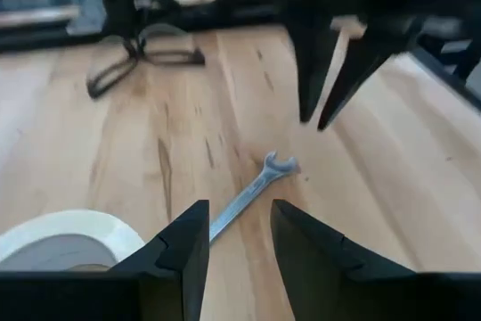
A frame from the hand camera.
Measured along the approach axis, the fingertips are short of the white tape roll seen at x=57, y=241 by 1.8 in.
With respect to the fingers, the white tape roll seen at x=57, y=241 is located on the left.
